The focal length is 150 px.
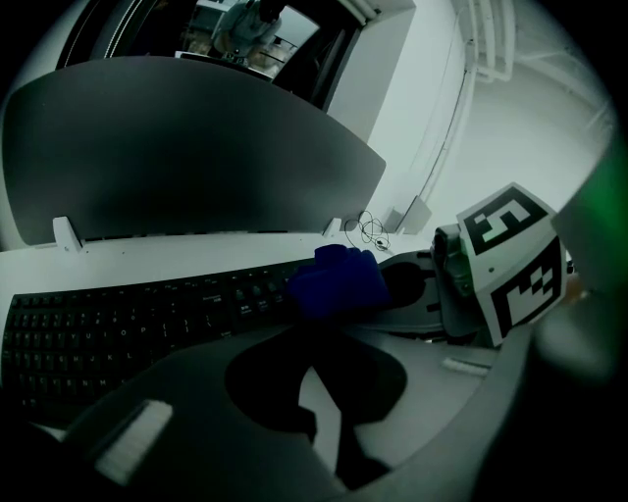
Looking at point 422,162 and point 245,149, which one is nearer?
point 245,149

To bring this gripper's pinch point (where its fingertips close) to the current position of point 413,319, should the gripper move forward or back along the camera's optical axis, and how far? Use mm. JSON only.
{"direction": "back", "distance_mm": 21}

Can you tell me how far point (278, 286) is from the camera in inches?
6.67

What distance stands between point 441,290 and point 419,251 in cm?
6.3

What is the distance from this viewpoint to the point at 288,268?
0.202 m

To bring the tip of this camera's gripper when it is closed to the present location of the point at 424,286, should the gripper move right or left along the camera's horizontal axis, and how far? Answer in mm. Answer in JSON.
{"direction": "right", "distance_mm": 89}

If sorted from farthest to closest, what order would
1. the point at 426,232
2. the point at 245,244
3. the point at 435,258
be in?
the point at 426,232, the point at 245,244, the point at 435,258

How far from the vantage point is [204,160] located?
0.157 metres

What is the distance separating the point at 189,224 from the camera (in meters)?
0.198

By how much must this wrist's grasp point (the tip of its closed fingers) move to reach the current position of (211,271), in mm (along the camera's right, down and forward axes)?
(-146, -21, 72)

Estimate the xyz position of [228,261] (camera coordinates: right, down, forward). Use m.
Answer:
(-0.126, 0.020, 0.208)

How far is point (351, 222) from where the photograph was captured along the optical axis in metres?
0.449

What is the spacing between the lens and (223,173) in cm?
18.4

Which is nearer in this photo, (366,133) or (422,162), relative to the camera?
(366,133)

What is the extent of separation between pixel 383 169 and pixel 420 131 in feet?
1.780

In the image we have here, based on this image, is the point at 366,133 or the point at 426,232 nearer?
the point at 366,133

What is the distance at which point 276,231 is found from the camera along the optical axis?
329 millimetres

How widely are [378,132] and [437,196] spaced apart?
1047mm

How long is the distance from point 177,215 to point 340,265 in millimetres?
243

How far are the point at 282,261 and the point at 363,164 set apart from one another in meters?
0.299

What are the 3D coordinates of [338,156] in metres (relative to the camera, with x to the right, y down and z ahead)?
(0.055, -0.189, 0.274)

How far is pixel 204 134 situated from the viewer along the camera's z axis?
0.448ft

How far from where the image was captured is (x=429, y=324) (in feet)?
0.259

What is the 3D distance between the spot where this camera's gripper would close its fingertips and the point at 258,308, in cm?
6.8

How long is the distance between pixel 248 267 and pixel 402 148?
75.2cm

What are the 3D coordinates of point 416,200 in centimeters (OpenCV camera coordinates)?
(55.2, -24.9, 66.1)

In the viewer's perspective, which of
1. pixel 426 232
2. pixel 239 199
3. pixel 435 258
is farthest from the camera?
pixel 426 232
